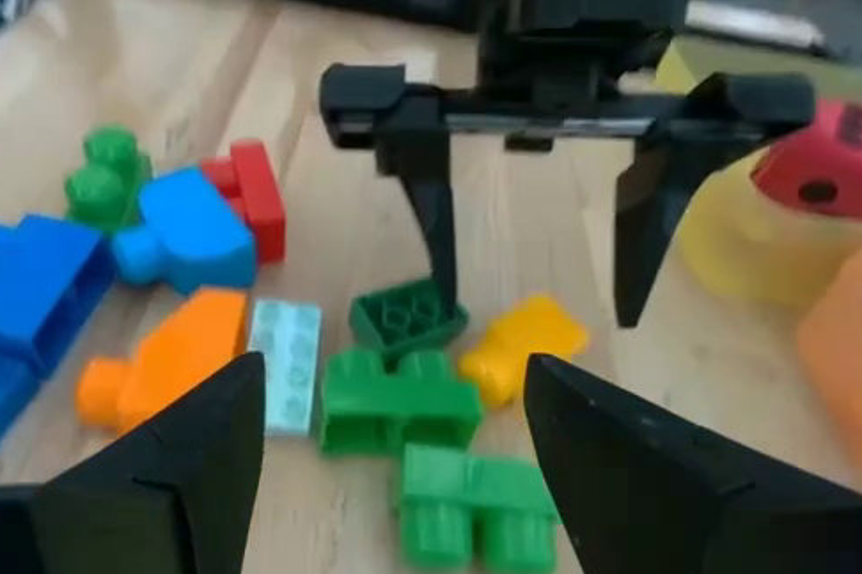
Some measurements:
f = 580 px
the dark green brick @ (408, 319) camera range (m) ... 0.264
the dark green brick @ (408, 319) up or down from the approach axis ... down
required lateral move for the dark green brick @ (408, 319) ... right
